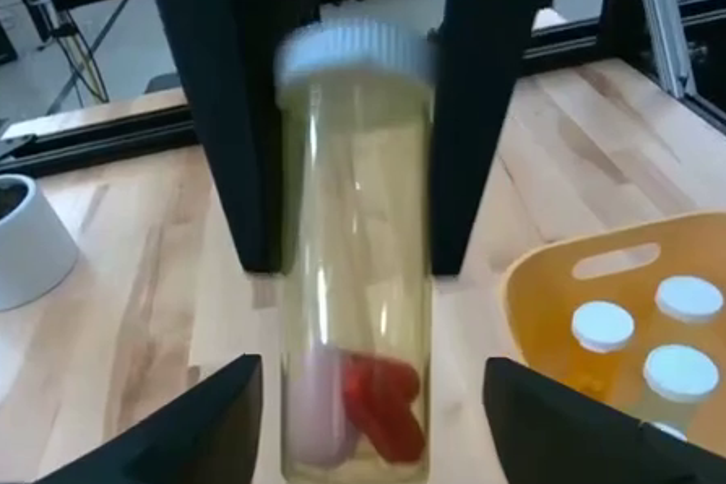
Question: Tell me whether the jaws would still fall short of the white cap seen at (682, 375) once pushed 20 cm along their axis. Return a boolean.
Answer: False

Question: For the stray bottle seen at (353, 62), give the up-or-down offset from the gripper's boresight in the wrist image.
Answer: Up by 5.9 cm.

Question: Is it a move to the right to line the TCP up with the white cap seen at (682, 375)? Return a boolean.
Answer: True

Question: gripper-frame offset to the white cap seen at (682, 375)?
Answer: Right by 13.8 cm / down by 5.5 cm / forward by 9.6 cm.

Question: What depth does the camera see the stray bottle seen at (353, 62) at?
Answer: 6.7 cm.

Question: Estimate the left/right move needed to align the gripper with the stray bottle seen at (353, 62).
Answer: Left by 0.7 cm.

